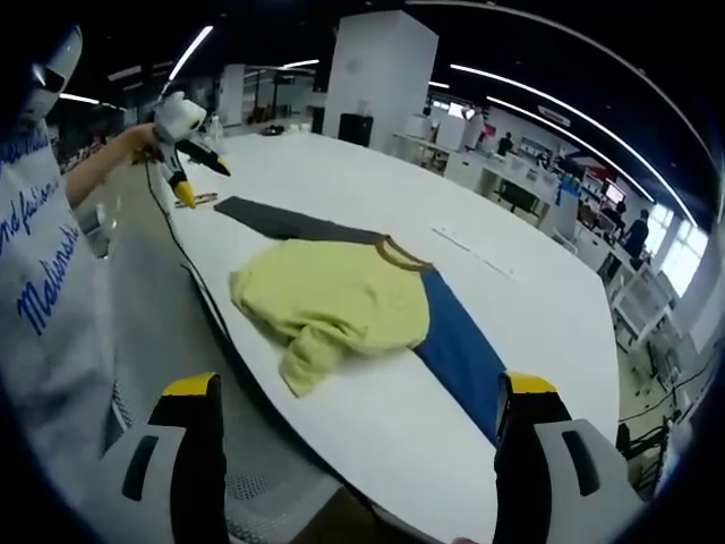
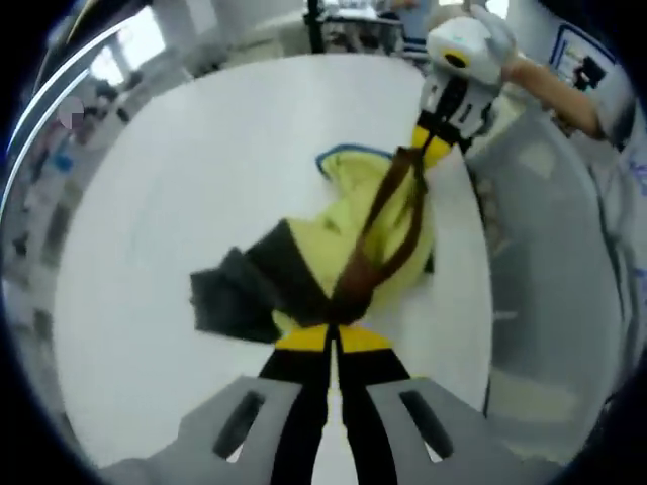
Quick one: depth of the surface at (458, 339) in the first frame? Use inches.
14.3
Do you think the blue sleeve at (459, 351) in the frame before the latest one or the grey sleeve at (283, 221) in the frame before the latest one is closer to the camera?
blue sleeve
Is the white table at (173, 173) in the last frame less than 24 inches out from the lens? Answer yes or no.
Yes
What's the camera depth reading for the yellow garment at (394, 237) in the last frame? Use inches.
7.5
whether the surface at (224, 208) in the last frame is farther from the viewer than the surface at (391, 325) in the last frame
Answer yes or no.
Yes
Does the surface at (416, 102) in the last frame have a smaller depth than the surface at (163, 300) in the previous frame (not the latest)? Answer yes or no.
No
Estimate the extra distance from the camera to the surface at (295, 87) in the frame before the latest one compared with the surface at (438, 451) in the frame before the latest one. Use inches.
175.5
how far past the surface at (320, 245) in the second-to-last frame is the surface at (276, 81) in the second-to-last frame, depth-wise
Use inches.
155.7
